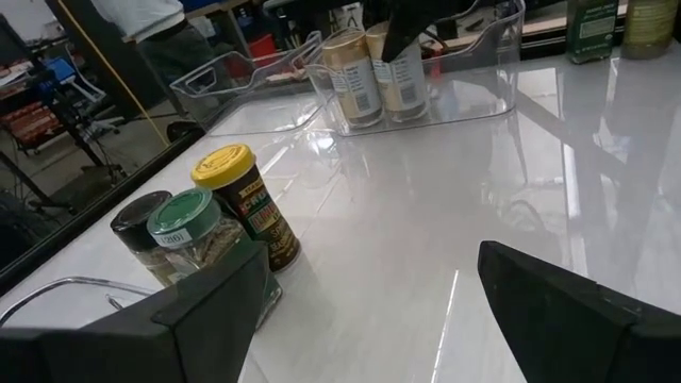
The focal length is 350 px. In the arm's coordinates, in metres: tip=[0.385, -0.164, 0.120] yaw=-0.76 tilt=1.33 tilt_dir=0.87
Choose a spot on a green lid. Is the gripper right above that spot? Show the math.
Green lid: at (183, 219)
Where the gripper would land: below the image
Gap right in the image ~ -0.115 m
Gap up in the image ~ 0.082 m
Image right, in the arm's axes = (cos(yaw), sin(yaw)) = (cos(-0.76), sin(-0.76)) = (0.725, -0.689)
Image up, in the arm's axes = (-sin(yaw), cos(yaw)) = (0.689, 0.725)
Move = gap right * image right + gap up * image up = -0.115 * (0.725, -0.689) + 0.082 * (0.689, 0.725) = (-0.027, 0.139) m
Target = tip + move = (0.385, -0.164) + (-0.027, 0.139) = (0.358, -0.025) m
Distance to move = sqrt((-0.027)**2 + 0.139**2) = 0.142 m
Lined up (within 0.02 m)? 0.142 >= 0.02, so no
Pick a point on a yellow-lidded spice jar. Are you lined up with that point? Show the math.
Yellow-lidded spice jar: at (226, 171)
Where the gripper would land: below the image
Gap right in the image ~ -0.103 m
Gap up in the image ~ 0.135 m
Image right, in the arm's axes = (cos(yaw), sin(yaw)) = (cos(-0.76), sin(-0.76)) = (0.725, -0.689)
Image up, in the arm's axes = (-sin(yaw), cos(yaw)) = (0.689, 0.725)
Move = gap right * image right + gap up * image up = -0.103 * (0.725, -0.689) + 0.135 * (0.689, 0.725) = (0.018, 0.169) m
Target = tip + move = (0.385, -0.164) + (0.018, 0.169) = (0.403, 0.005) m
Distance to move = sqrt(0.018**2 + 0.169**2) = 0.170 m
Lined up (within 0.02 m)? 0.170 >= 0.02, so no
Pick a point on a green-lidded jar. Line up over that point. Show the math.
Green-lidded jar: at (202, 234)
Where the gripper would land: below the image
Gap right in the image ~ -0.109 m
Gap up in the image ~ 0.081 m
Image right, in the arm's axes = (cos(yaw), sin(yaw)) = (cos(-0.76), sin(-0.76)) = (0.725, -0.689)
Image up, in the arm's axes = (-sin(yaw), cos(yaw)) = (0.689, 0.725)
Move = gap right * image right + gap up * image up = -0.109 * (0.725, -0.689) + 0.081 * (0.689, 0.725) = (-0.023, 0.134) m
Target = tip + move = (0.385, -0.164) + (-0.023, 0.134) = (0.362, -0.030) m
Distance to move = sqrt((-0.023)**2 + 0.134**2) = 0.136 m
Already lined up (within 0.02 m)? 0.136 >= 0.02, so no
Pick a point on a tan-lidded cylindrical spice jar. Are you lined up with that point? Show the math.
Tan-lidded cylindrical spice jar: at (344, 49)
Where the gripper would land: below the image
Gap right in the image ~ -0.012 m
Gap up in the image ~ 0.364 m
Image right, in the arm's axes = (cos(yaw), sin(yaw)) = (cos(-0.76), sin(-0.76)) = (0.725, -0.689)
Image up, in the arm's axes = (-sin(yaw), cos(yaw)) = (0.689, 0.725)
Move = gap right * image right + gap up * image up = -0.012 * (0.725, -0.689) + 0.364 * (0.689, 0.725) = (0.242, 0.272) m
Target = tip + move = (0.385, -0.164) + (0.242, 0.272) = (0.627, 0.108) m
Distance to move = sqrt(0.242**2 + 0.272**2) = 0.364 m
Lined up (within 0.02 m)? 0.364 >= 0.02, so no
